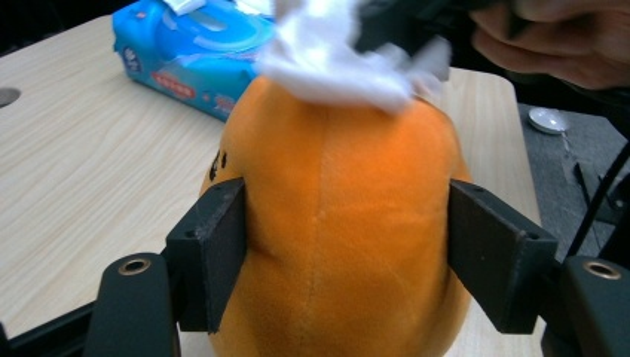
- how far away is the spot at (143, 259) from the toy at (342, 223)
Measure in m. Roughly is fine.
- Straight line: 0.04 meters.
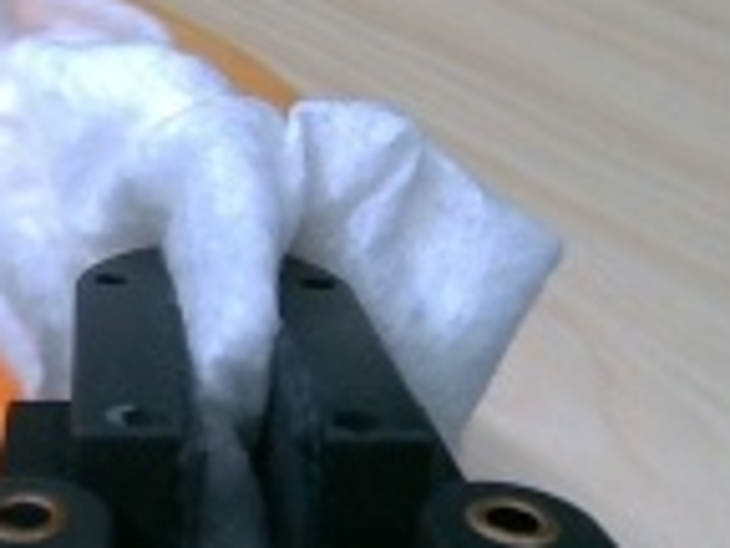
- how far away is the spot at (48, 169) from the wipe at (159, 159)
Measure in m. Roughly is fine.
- Straight line: 0.02 meters.
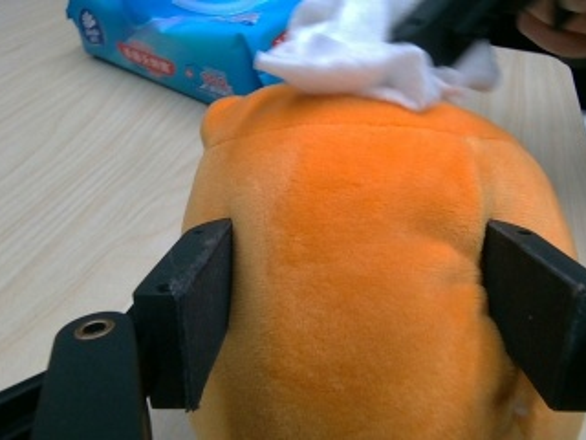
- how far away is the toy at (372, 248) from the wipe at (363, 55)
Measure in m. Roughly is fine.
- Straight line: 0.05 meters.
